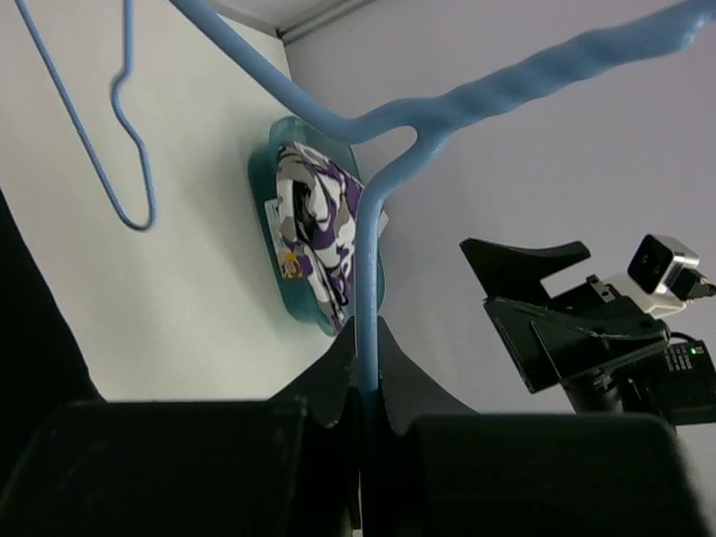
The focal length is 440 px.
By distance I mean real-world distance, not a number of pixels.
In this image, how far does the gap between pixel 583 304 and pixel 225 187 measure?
51.2 centimetres

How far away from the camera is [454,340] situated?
34.12 inches

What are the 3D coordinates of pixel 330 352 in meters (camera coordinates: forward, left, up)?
(0.108, 0.008, -0.021)

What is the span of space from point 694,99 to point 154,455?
0.809m

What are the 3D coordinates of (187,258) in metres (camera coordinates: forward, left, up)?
(0.578, 0.234, 0.014)

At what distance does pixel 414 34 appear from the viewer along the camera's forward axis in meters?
0.785

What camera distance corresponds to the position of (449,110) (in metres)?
0.097

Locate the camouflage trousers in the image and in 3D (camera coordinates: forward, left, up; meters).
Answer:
[319,241], at (0.590, 0.060, 0.038)

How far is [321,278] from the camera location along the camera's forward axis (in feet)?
2.074

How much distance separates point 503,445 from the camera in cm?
3.2

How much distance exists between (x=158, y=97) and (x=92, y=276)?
0.262m

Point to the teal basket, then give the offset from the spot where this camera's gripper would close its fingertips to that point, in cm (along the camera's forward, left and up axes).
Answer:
(265, 198), offset (54.6, 15.7, 13.1)

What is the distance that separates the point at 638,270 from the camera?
37.0 cm

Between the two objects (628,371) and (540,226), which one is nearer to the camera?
(628,371)

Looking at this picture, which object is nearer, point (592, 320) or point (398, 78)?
point (592, 320)

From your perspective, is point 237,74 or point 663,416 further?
point 237,74

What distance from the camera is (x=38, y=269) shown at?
1.387 ft

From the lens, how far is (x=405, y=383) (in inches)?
3.46

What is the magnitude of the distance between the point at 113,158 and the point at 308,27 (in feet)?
1.717
